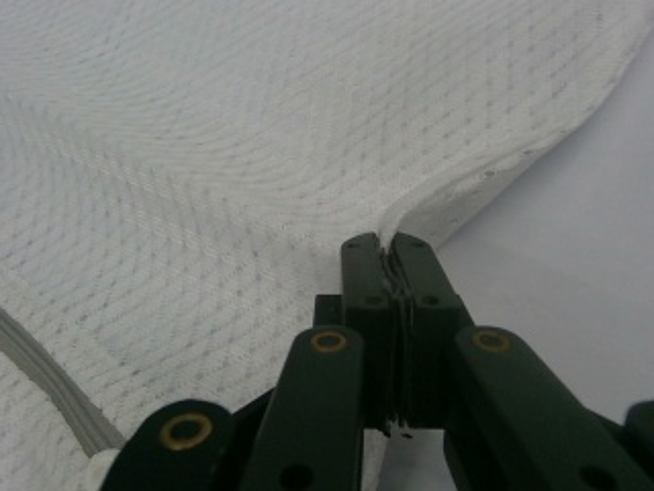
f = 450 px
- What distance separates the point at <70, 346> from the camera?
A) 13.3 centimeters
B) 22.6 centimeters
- A
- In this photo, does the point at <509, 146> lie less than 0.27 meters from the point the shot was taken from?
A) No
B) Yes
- B
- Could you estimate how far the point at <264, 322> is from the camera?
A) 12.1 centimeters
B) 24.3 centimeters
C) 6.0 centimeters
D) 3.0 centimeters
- A
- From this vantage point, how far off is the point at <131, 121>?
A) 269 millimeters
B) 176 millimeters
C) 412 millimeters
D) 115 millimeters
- B
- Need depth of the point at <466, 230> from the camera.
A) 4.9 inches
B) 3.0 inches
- A
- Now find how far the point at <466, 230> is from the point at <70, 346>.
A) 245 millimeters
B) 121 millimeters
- B
